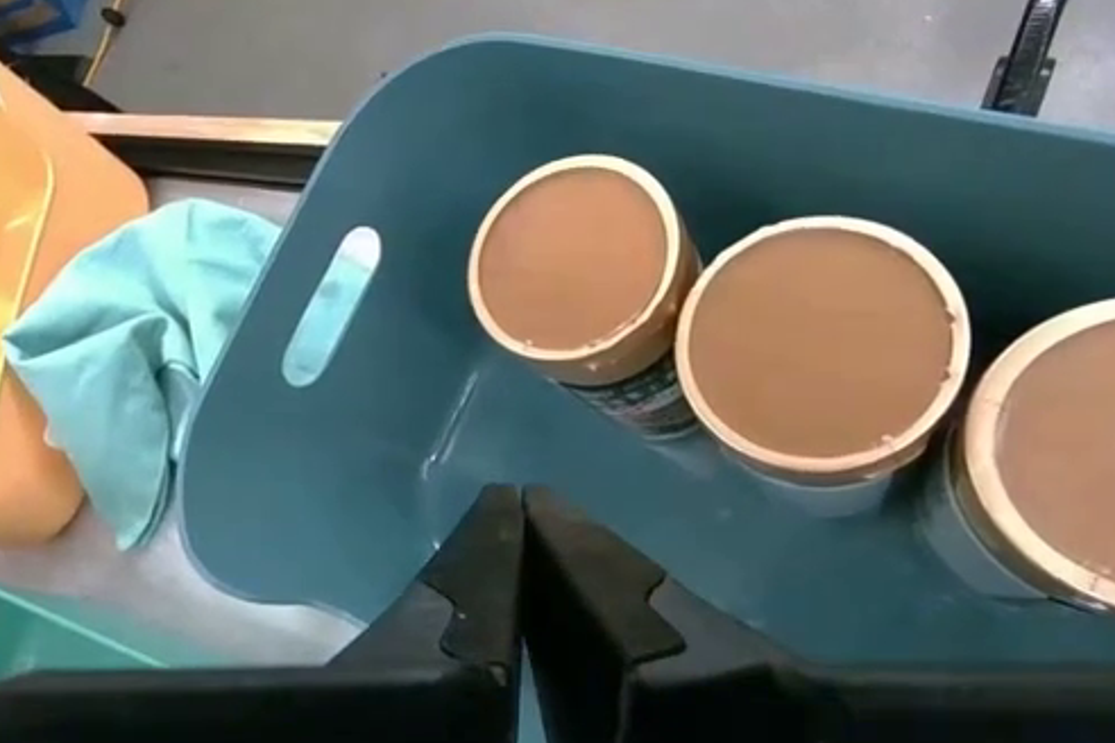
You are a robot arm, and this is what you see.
(1) Width across the tan lid located at 821,352, please.
(a) 11.6 centimeters
(b) 5.8 centimeters
Solution: b
(2) Compare the depth of the round jar located at 1043,524 and the tan lid located at 821,352; which is closer to the camera?
(a) the round jar
(b) the tan lid
Solution: a
